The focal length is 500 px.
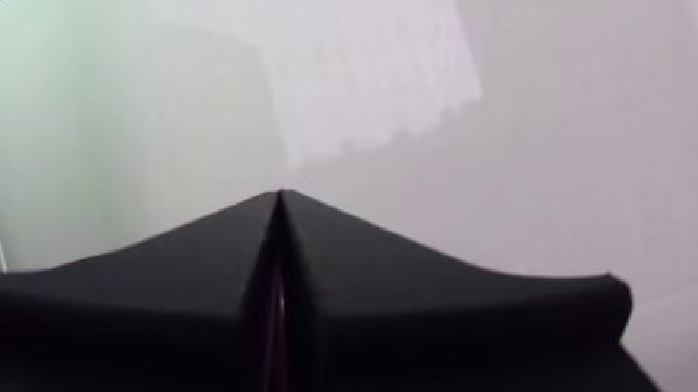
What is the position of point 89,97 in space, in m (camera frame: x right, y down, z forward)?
(-0.544, -0.190, 0.945)

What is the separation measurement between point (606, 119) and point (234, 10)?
2.049 ft

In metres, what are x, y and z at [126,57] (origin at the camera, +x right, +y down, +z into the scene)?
(-0.438, -0.261, 0.894)

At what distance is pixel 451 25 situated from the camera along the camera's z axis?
2.269 ft

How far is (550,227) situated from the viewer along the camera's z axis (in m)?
0.69

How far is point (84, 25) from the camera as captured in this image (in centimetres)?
92.8

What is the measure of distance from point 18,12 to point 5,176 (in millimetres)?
436

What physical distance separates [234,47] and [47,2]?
0.57 m

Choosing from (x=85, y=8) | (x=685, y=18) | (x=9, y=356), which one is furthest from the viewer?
(x=85, y=8)

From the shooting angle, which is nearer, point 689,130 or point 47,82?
point 689,130

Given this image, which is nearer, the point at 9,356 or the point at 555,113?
the point at 9,356

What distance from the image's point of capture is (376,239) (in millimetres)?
73

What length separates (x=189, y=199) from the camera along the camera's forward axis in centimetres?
88.7

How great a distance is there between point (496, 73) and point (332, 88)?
0.25 meters

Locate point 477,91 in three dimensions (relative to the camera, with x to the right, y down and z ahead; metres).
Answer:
(0.187, -0.143, 0.696)

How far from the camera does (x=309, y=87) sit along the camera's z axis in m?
0.78

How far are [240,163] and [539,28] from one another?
52.5 centimetres

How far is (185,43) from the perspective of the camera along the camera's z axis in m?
0.84

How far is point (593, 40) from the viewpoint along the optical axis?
0.63 metres

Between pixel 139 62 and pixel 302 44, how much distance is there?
35.0 centimetres

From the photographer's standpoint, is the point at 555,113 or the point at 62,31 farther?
the point at 62,31

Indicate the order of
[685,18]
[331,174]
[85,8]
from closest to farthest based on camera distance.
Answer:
[685,18] → [331,174] → [85,8]

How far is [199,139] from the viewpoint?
0.86 m
